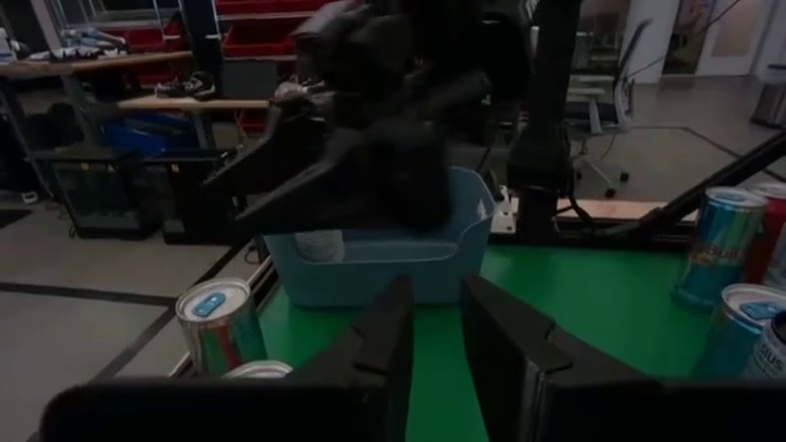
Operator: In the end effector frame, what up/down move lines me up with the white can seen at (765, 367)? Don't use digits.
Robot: down: nine centimetres
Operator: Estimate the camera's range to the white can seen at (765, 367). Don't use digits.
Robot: twenty-one centimetres
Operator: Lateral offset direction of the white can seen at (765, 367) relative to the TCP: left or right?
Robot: right
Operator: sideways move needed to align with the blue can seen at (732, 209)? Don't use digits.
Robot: right: thirty-three centimetres
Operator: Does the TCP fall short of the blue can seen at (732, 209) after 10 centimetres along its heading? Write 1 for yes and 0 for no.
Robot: 1
